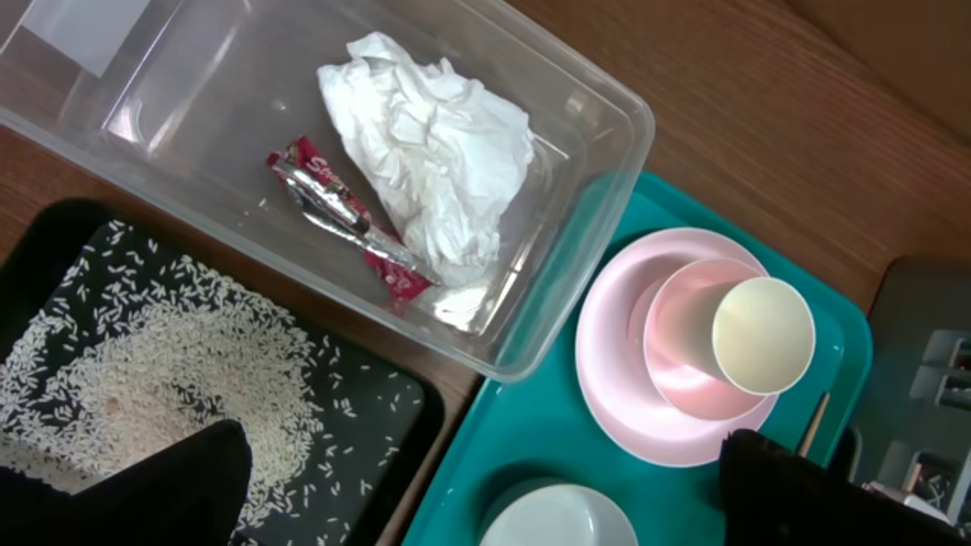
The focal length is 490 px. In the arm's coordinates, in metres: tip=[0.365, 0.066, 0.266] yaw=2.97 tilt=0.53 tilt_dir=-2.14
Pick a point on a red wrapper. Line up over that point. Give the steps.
Red wrapper: at (405, 282)
Spot straight below the gripper: (413, 344)
Gap right in the picture ≈ -0.001 m
Gap up in the picture ≈ 0.034 m
Picture right, in the arm's axes = (cos(yaw), sin(yaw)) = (cos(2.97), sin(2.97)) = (-0.985, 0.171)
Picture up, in the arm's axes = (-sin(yaw), cos(yaw)) = (-0.171, -0.985)
Move = gap right · picture right + gap up · picture up = -0.001 · (-0.985, 0.171) + 0.034 · (-0.171, -0.985) = (-0.005, -0.034) m
Goal = tip + move = (0.365, 0.066) + (-0.005, -0.034) = (0.360, 0.032) m
Distance to move = √((-0.005)² + (-0.034)²) = 0.034 m
Lined up before moving (within 0.02 m)? 0.034 ≥ 0.02, so no
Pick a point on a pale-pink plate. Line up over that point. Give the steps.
Pale-pink plate: at (669, 439)
Spot straight below the gripper: (413, 344)
Gap right in the picture ≈ 0.211 m
Gap up in the picture ≈ -0.088 m
Picture right, in the arm's axes = (cos(yaw), sin(yaw)) = (cos(2.97), sin(2.97)) = (-0.985, 0.171)
Picture up, in the arm's axes = (-sin(yaw), cos(yaw)) = (-0.171, -0.985)
Move = gap right · picture right + gap up · picture up = 0.211 · (-0.985, 0.171) + (-0.088) · (-0.171, -0.985) = (-0.193, 0.123) m
Goal = tip + move = (0.365, 0.066) + (-0.193, 0.123) = (0.172, 0.189) m
Distance to move = √((-0.193)² + 0.123²) = 0.229 m
Lined up before moving (within 0.02 m)? 0.229 ≥ 0.02, so no
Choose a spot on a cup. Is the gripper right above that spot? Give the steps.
Cup: at (733, 326)
Spot straight below the gripper: (413, 344)
Gap right in the picture ≈ 0.210 m
Gap up in the picture ≈ 0.008 m
Picture right, in the arm's axes = (cos(yaw), sin(yaw)) = (cos(2.97), sin(2.97)) = (-0.985, 0.171)
Picture up, in the arm's axes = (-sin(yaw), cos(yaw)) = (-0.171, -0.985)
Move = gap right · picture right + gap up · picture up = 0.210 · (-0.985, 0.171) + 0.008 · (-0.171, -0.985) = (-0.208, 0.028) m
Goal = tip + move = (0.365, 0.066) + (-0.208, 0.028) = (0.157, 0.094) m
Distance to move = √((-0.208)² + 0.028²) = 0.210 m
Lined up (within 0.02 m)? 0.210 ≥ 0.02, so no
